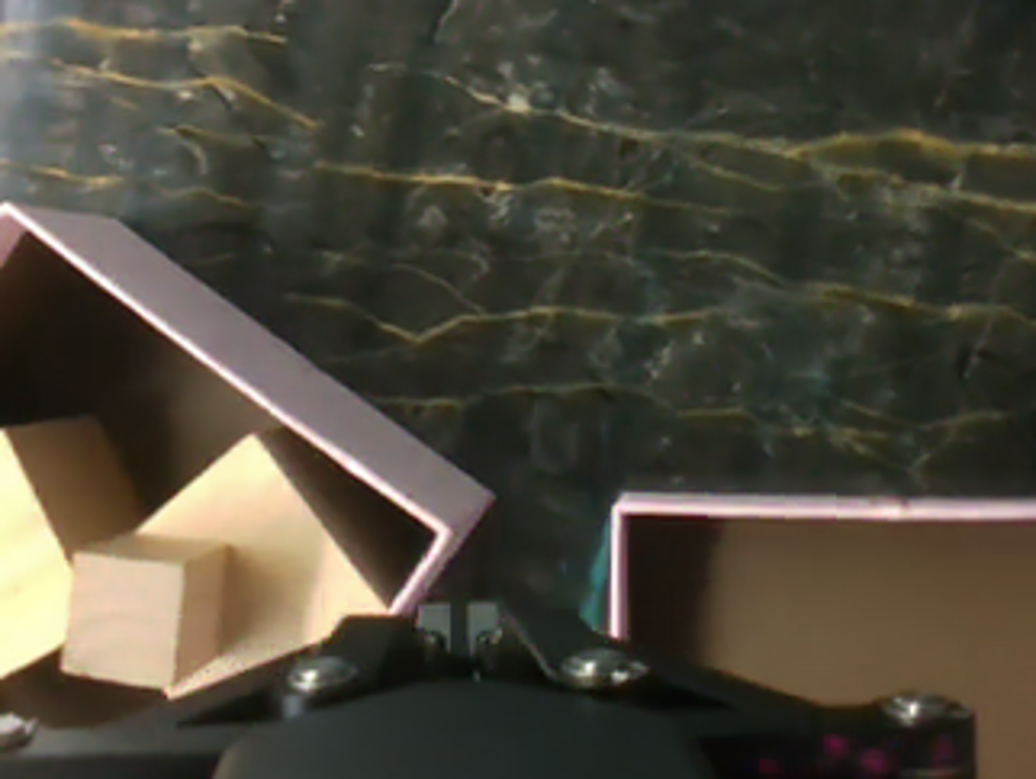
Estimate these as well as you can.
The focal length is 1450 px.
Input: With the tray at (912, 664) as the goal, is the required motion of the smaller cube at (146, 613) to the left or to the right in the image?
Output: right
Input: Is the width of the smaller cube at (146, 613) under 7 cm?
Output: yes
